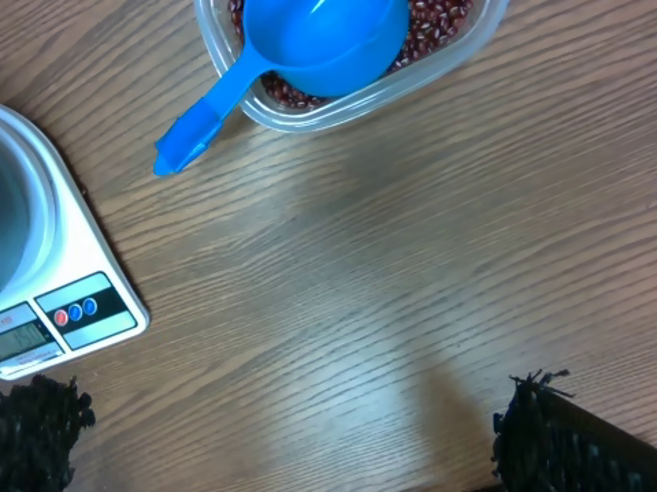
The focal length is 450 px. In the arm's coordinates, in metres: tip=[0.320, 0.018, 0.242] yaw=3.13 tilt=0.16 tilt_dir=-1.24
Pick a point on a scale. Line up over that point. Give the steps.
Scale: at (66, 312)
Spot straight below the gripper: (314, 199)
Offset right in the picture ≈ -0.199 m
Offset up in the picture ≈ -0.092 m
Picture right, in the arm's axes = (cos(yaw), sin(yaw)) = (cos(3.13), sin(3.13)) = (-1.000, 0.012)
Picture up, in the arm's axes = (-sin(yaw), cos(yaw)) = (-0.012, -1.000)
Move = offset right · picture right + offset up · picture up = -0.199 · (-1.000, 0.012) + (-0.092) · (-0.012, -1.000) = (0.200, 0.090) m
Goal = tip + move = (0.320, 0.018) + (0.200, 0.090) = (0.520, 0.108) m
Length of the move = √(0.200² + 0.090²) = 0.219 m
Already lined up (within 0.02 m)? 0.219 ≥ 0.02, so no
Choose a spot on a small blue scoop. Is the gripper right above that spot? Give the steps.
Small blue scoop: at (330, 41)
Spot straight below the gripper: (314, 199)
Offset right in the picture ≈ 0.008 m
Offset up in the picture ≈ 0.098 m
Picture right, in the arm's axes = (cos(yaw), sin(yaw)) = (cos(3.13), sin(3.13)) = (-1.000, 0.012)
Picture up, in the arm's axes = (-sin(yaw), cos(yaw)) = (-0.012, -1.000)
Move = offset right · picture right + offset up · picture up = 0.008 · (-1.000, 0.012) + 0.098 · (-0.012, -1.000) = (-0.009, -0.098) m
Goal = tip + move = (0.320, 0.018) + (-0.009, -0.098) = (0.311, -0.080) m
Length of the move = √((-0.009)² + (-0.098)²) = 0.098 m
Lined up (within 0.02 m)? 0.098 ≥ 0.02, so no
